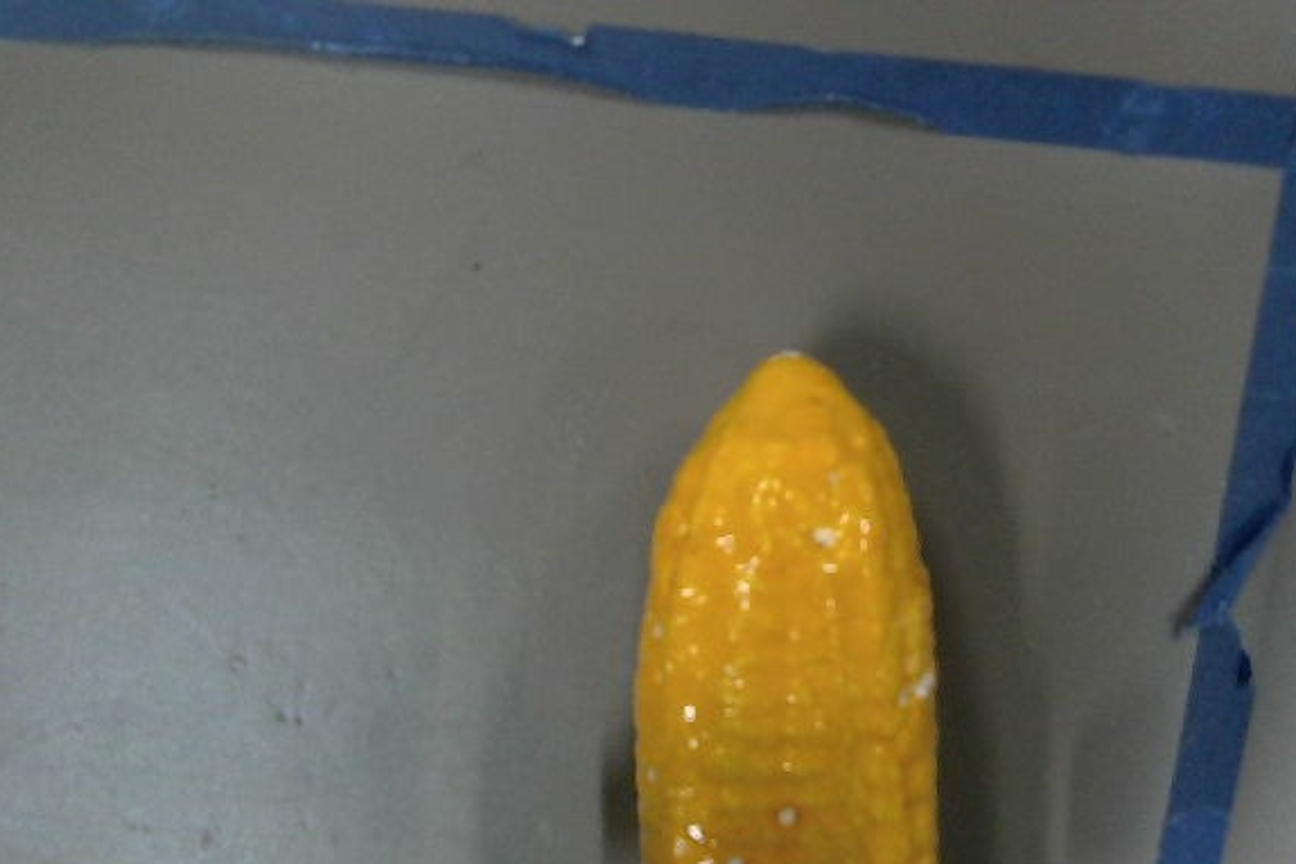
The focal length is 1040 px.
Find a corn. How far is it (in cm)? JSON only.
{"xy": [784, 671], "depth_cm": 12.3}
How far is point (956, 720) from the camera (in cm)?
15.9
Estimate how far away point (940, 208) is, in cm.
14.7
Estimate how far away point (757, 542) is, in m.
0.123
